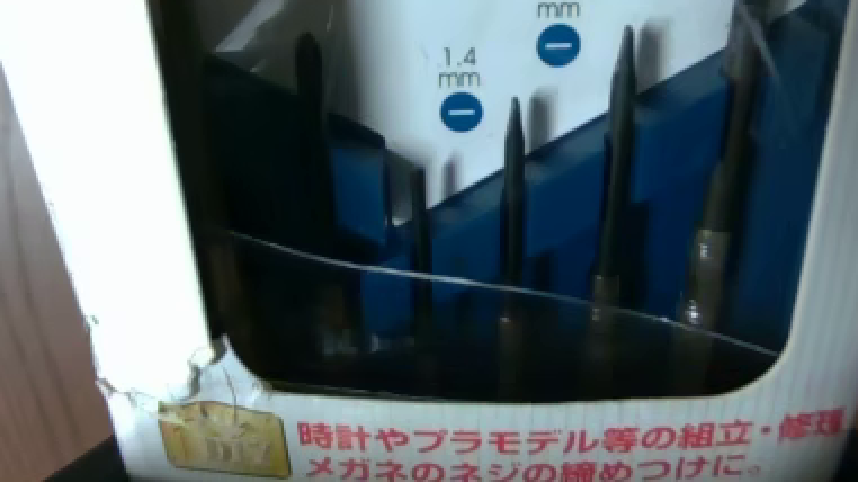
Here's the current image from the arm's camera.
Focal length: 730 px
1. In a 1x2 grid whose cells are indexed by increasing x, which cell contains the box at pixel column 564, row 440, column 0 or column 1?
column 1
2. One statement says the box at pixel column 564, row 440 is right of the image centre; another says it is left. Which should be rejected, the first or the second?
the second
